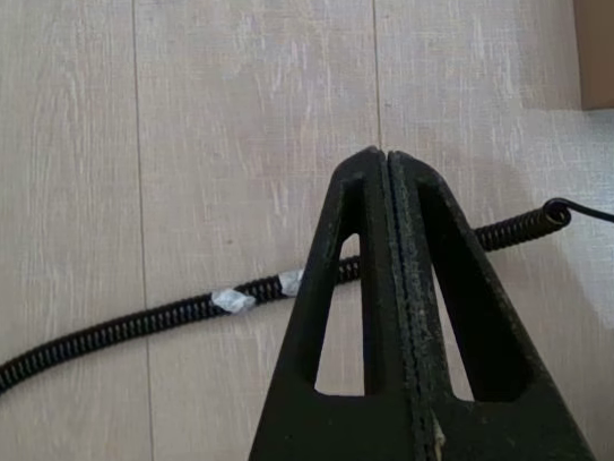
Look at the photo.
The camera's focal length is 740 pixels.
What's the spatial distance between the surface at (31,127) and the surface at (202,408)?
about 11.3 in
How far are the surface at (122,74) and the surface at (472,0) from each other?
about 12.4 in
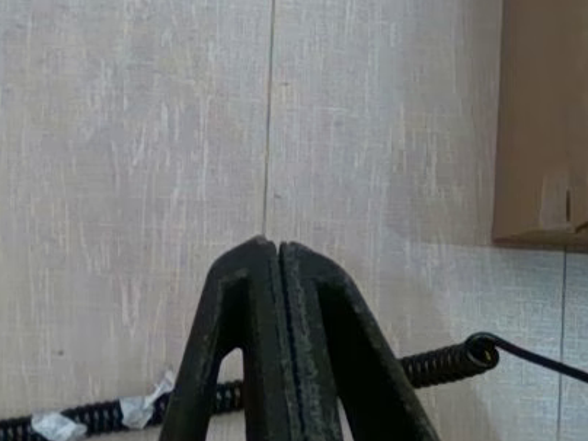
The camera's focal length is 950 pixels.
What's the spatial distance between the surface at (2,309) and the surface at (34,69)?
about 6.5 in
How far are the surface at (34,88) and the surface at (195,168) from each other?
about 4.8 in
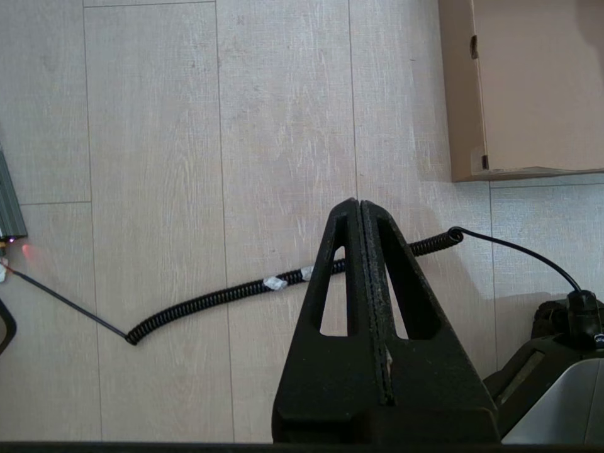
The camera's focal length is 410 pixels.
What's the spatial distance between the surface at (450,234) and the surface at (561,177)?
about 9.7 in
How far are the surface at (178,97) and the surface at (272,20) from each other?
about 7.6 in
